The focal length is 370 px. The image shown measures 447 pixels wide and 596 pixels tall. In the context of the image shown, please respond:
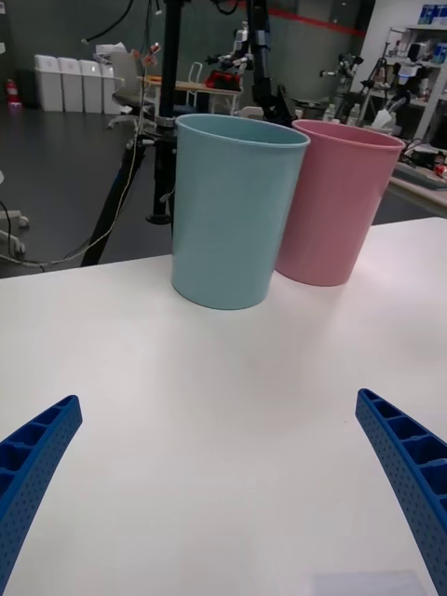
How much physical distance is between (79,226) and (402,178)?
2.024 m

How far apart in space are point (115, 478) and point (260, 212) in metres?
0.307

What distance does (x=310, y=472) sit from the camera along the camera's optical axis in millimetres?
309

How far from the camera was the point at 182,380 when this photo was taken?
0.384 meters

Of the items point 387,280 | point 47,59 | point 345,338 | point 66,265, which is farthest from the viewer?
point 47,59

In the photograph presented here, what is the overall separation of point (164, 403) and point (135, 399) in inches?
1.12

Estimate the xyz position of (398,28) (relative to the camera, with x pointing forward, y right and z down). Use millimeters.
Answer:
(6509, 3165, -4882)

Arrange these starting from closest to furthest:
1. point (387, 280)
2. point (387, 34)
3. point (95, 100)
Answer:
point (387, 280) → point (95, 100) → point (387, 34)

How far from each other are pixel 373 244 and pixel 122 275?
530 mm

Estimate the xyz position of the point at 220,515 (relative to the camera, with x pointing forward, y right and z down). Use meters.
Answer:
(0.269, -0.001, 0.160)

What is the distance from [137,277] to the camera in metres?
0.546

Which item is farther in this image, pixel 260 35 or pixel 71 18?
pixel 71 18

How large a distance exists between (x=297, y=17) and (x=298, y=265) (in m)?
7.934

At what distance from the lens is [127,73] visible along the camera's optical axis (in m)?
4.907

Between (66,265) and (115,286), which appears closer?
(115,286)

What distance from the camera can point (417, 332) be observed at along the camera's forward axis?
20.18 inches

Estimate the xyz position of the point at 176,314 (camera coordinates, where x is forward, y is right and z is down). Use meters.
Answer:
(0.484, -0.060, 0.019)

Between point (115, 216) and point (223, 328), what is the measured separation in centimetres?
53.1

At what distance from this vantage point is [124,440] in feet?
1.029

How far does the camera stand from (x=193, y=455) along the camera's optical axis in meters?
0.309

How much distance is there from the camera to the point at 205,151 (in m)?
0.390

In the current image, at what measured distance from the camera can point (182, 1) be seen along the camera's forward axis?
2.342 ft

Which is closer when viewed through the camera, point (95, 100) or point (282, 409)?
point (282, 409)
